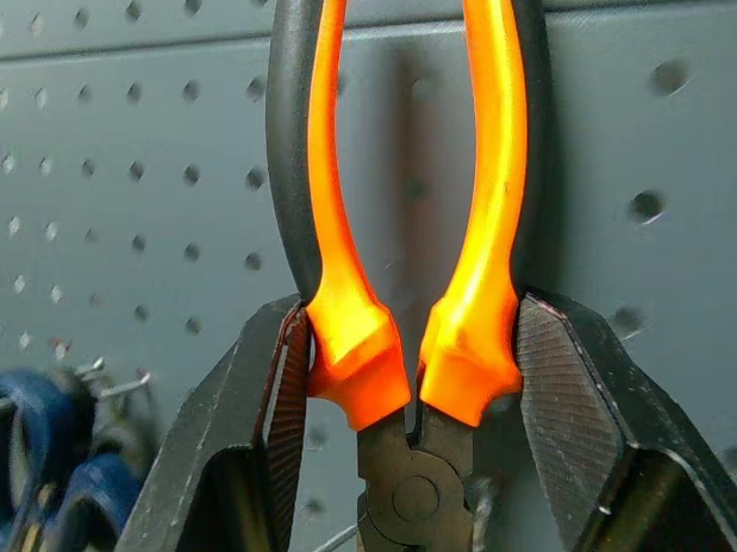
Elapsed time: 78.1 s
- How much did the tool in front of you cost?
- I can't tell from the photo.
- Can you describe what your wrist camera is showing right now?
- A pair of pliers with orange and black handles is in front of a grey pegboard, with its handles pointing up and its dark metal head at the bottom. Black gripper fingers with ridged pads are on either side of it. At the lower left there are some blurry blue items near metal hooks.
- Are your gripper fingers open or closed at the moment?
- Open, around the pliers.
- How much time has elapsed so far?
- The elapsed time is 78.1 seconds.
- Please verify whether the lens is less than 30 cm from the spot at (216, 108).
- yes
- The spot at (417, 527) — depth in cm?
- Maybe 8.9 cm.
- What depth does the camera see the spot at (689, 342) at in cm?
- Approximately 10.4 cm.
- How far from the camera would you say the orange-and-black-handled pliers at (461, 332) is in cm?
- 8.3 cm or so.
